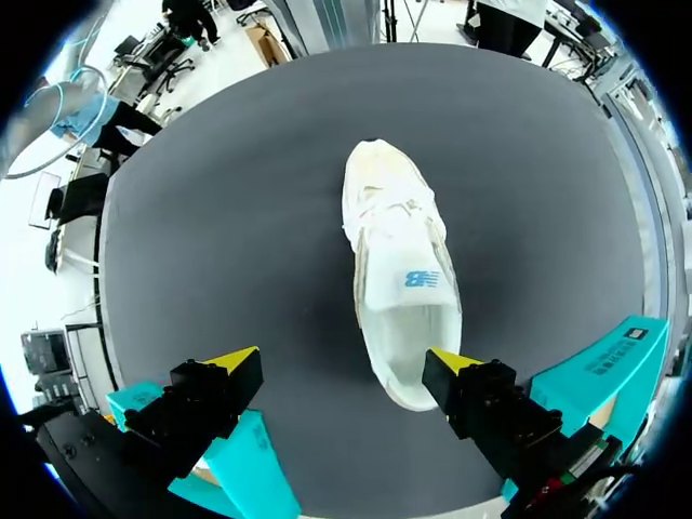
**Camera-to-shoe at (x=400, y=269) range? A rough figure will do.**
I'd estimate 6 in.

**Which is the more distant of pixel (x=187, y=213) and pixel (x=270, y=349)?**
Pixel (x=187, y=213) lies farther out.

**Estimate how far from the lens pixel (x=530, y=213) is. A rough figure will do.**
The depth is 10 in.

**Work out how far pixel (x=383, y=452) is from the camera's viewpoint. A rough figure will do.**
I'd estimate 10 in.

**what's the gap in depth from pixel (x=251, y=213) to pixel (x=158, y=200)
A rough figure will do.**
2 in more distance.

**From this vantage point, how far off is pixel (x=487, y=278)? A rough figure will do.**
I'd say 10 in.

